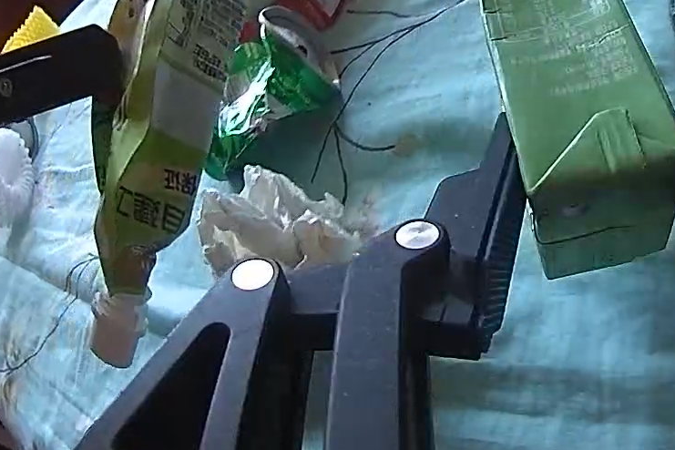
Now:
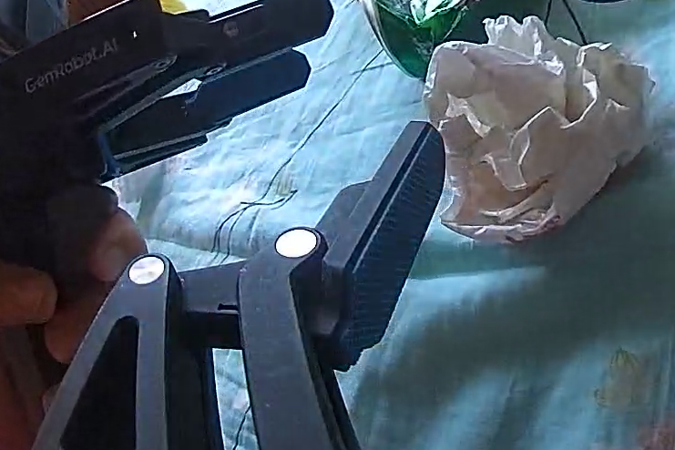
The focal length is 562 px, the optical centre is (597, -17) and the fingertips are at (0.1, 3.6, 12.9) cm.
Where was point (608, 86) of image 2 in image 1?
[314, 251]
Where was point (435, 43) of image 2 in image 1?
[229, 161]
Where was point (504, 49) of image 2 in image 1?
[247, 202]
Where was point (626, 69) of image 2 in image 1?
[328, 240]
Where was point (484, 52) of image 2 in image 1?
[231, 203]
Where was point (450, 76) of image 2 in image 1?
[207, 219]
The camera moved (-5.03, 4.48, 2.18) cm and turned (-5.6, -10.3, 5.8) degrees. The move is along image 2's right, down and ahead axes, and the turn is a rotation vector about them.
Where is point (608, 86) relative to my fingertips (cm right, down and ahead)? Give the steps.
Same point in image 1: (314, 251)
Lens distortion: too large to triangulate
Estimated depth: about 14.0 cm
Right of the camera = (x - centre x) * depth / focal length = (608 - 597) * 14.0 / 562 = 0.3 cm
Down from the camera = (y - centre y) * depth / focal length = (86 - (-17)) * 14.0 / 562 = 2.6 cm
Offset = (right, down, depth) - fingertips = (0.3, 2.6, 14.0) - (0.1, 3.6, 12.9) = (0.2, -1.0, 1.1) cm
Is that point where the fingertips would close? maybe
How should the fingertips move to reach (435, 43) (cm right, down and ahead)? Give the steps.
Same point in image 1: (229, 161)
Lens distortion: too large to triangulate
Estimated depth: about 20.0 cm
Right of the camera: about -6.0 cm
Down from the camera: about 2.2 cm
Offset = (right, down, depth) - fingertips = (-6.0, 2.2, 20.0) - (0.1, 3.6, 12.9) = (-6.1, -1.4, 7.1) cm
Is that point where the fingertips would close? no
